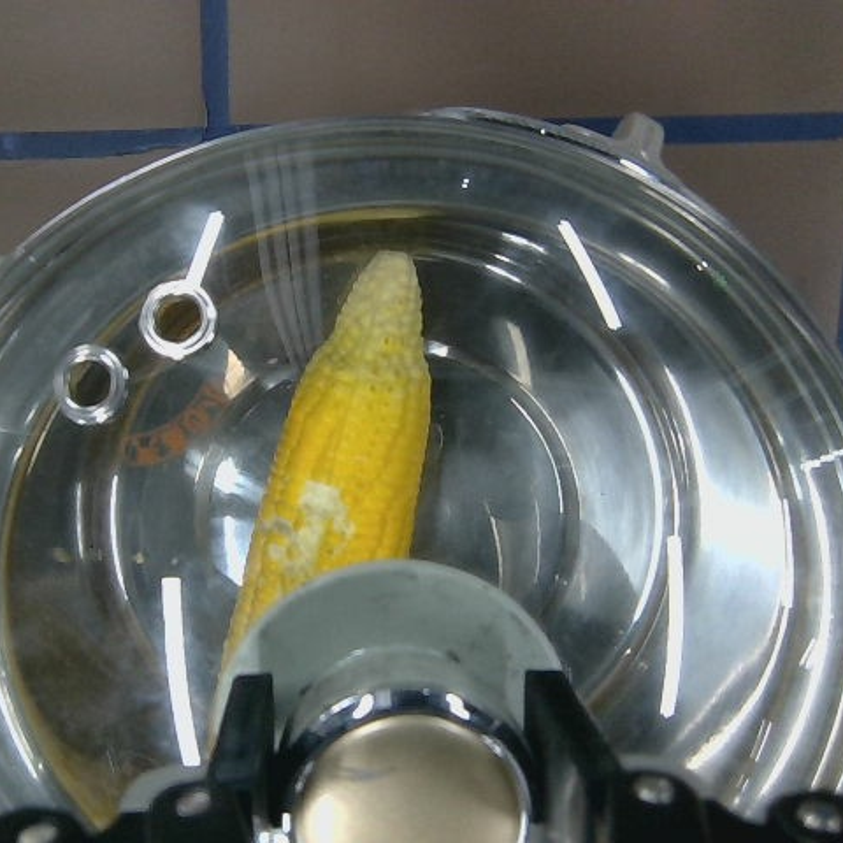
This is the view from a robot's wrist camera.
<question>In image terms, is the corn left of the end effector?</question>
<answer>yes</answer>
<question>Please tell me how far I should go up or down in the end effector's frame to center on the lid. Round it.</question>
<answer>4 centimeters up</answer>
<question>Give the horizontal offset in the image from the fingertips to the lid. Round it.</question>
<answer>9 centimeters right</answer>
<question>Before grasping, in my camera's picture, do I need to go up or down to point straight at the corn?</question>
<answer>up</answer>
<question>How far ahead of your fingertips is the corn, counting only the way the gripper faces? Round it.</question>
<answer>7 centimeters</answer>
